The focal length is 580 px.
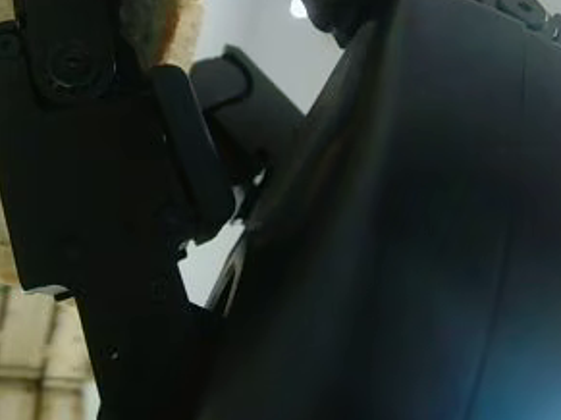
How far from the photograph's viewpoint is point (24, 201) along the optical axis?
0.07m

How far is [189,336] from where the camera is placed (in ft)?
0.24

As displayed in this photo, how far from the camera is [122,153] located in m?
0.08

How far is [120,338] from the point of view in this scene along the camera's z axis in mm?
73
